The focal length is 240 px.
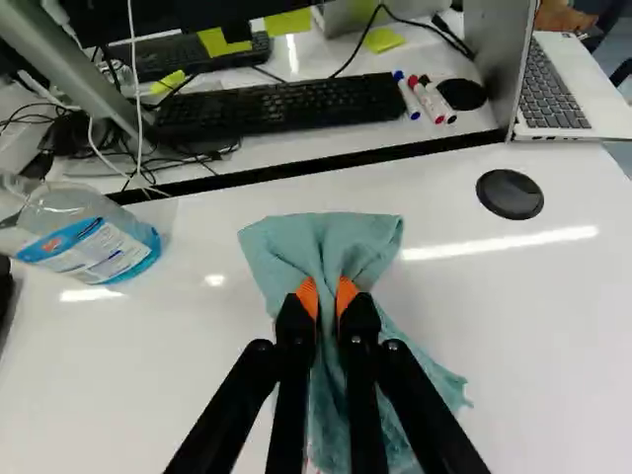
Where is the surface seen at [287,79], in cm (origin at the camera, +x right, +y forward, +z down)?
(-7.6, 48.5, -34.5)

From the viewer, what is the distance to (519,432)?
22.9cm

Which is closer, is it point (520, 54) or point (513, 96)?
point (520, 54)

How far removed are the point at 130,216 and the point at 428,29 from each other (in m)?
0.699

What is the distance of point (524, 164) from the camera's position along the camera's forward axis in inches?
14.13

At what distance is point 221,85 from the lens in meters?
0.488

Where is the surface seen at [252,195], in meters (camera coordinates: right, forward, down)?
(-0.115, 0.377, -0.082)

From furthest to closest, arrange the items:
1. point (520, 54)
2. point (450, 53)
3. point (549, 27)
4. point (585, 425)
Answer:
point (549, 27) > point (450, 53) > point (520, 54) > point (585, 425)

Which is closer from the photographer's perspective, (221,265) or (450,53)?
(221,265)

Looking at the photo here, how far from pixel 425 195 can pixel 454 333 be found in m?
0.195

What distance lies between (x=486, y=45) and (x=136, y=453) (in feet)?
2.381

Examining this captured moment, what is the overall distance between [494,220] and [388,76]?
326mm

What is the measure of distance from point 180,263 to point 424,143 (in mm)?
425

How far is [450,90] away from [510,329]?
41.6 cm

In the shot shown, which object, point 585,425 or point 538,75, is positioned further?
point 538,75

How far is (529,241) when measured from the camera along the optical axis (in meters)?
0.309

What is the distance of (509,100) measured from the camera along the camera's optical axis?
1.066 ft

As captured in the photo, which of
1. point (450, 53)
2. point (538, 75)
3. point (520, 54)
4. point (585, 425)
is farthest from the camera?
point (450, 53)

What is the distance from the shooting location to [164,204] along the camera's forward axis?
385 mm

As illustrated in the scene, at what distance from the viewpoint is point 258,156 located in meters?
0.404

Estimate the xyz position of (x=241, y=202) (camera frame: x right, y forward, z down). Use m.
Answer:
(-0.132, 0.373, -0.069)

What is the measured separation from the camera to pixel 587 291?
0.911ft

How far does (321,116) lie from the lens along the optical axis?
0.393m
